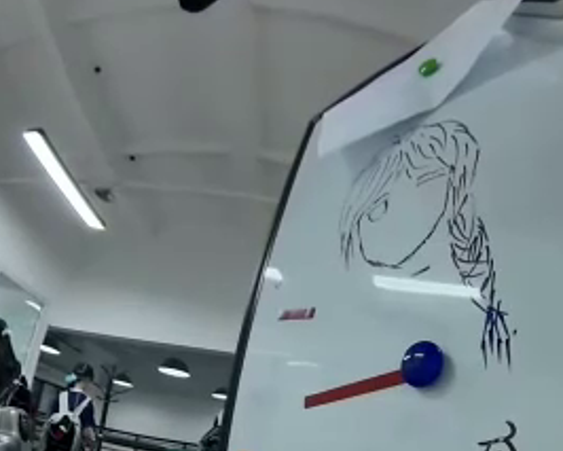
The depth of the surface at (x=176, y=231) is 13.3 ft.
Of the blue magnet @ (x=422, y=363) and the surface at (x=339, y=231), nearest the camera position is the blue magnet @ (x=422, y=363).
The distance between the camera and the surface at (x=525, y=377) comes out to 0.4 ft.
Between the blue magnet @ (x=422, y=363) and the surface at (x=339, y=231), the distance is 0.6 ft.
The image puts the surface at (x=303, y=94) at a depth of 9.2 ft.
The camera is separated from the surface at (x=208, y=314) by 12.7 ft.
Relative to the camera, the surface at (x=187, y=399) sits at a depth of 13.6 ft.
